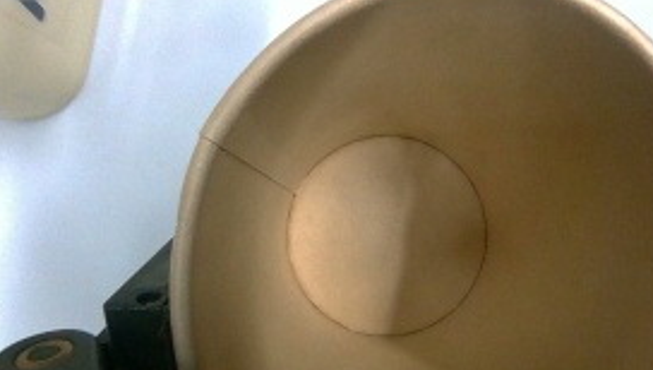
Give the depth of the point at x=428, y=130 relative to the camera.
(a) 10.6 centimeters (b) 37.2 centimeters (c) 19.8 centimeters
a
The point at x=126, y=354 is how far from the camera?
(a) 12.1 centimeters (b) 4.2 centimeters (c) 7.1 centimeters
c
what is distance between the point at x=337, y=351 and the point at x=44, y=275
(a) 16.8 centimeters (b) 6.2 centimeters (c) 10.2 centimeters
a
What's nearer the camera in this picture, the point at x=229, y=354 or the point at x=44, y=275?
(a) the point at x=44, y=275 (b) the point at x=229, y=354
b
